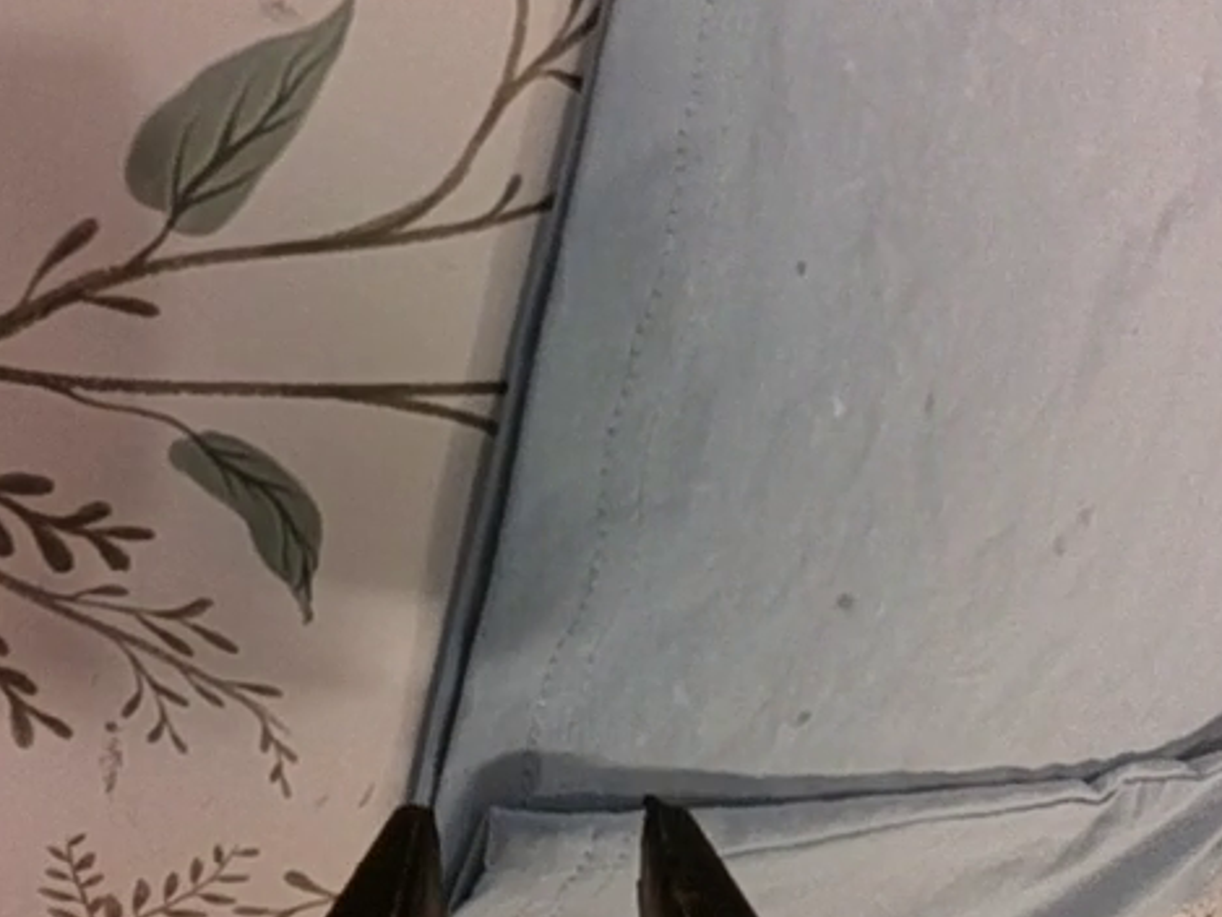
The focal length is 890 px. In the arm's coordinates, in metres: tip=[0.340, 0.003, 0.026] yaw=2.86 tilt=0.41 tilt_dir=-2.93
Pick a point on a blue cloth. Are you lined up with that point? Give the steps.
Blue cloth: pixel (944, 480)
Spot straight below the gripper: (475, 722)
Gap right in the image: about 0.086 m
Gap up in the image: about 0.023 m
Image right, in the arm's axes = (cos(yaw), sin(yaw)) = (cos(2.86), sin(2.86)) = (-0.961, 0.278)
Image up, in the arm's axes = (-sin(yaw), cos(yaw)) = (-0.278, -0.961)
Move = gap right * image right + gap up * image up = 0.086 * (-0.961, 0.278) + 0.023 * (-0.278, -0.961) = (-0.089, 0.002) m
New position = tip + move = (0.340, 0.003) + (-0.089, 0.002) = (0.251, 0.005) m
Length of the move = sqrt((-0.089)^2 + 0.002^2) = 0.089 m
Lined up (within 0.02 m)? 0.089 >= 0.02, so no
